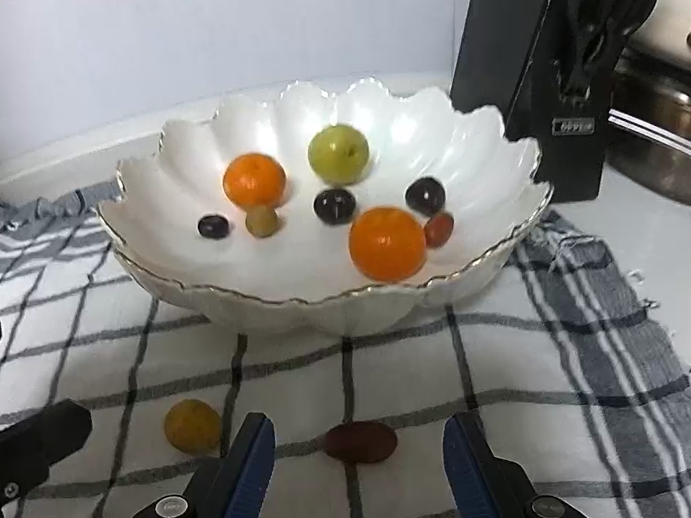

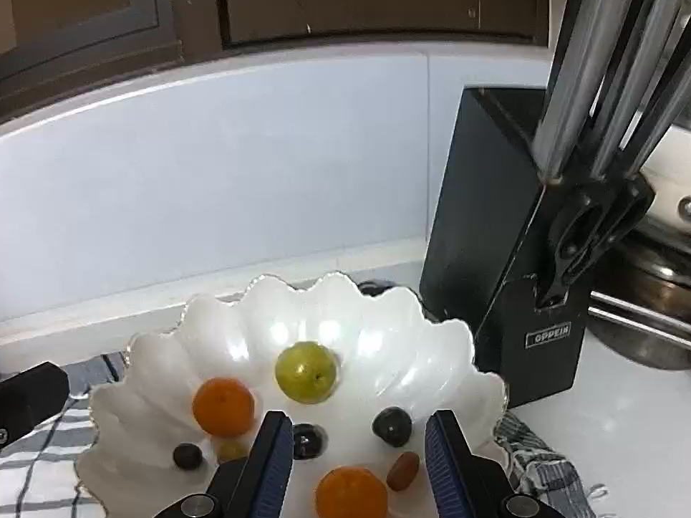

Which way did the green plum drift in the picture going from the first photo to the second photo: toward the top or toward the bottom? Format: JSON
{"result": "toward the bottom"}
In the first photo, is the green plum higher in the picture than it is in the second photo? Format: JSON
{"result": "yes"}
